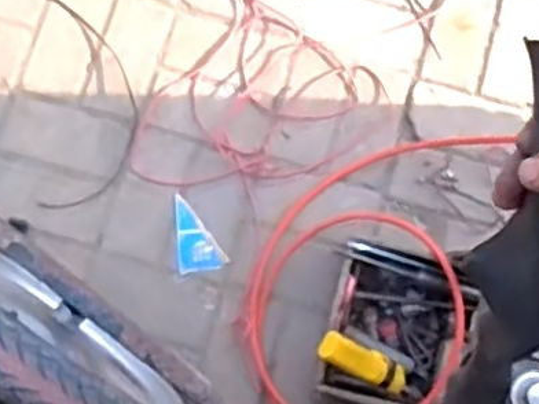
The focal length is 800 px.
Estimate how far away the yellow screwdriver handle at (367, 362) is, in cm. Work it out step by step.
Edges: (319, 342), (406, 381)
Actual size ≈ 13.1 cm
Size in the image = sqrt((406 - 319)^2 + (381 - 342)^2) = 95 px
Distance from the camera = focal length * actual size / size in the image = 800 * 13.1 / 95 = 110.3 cm
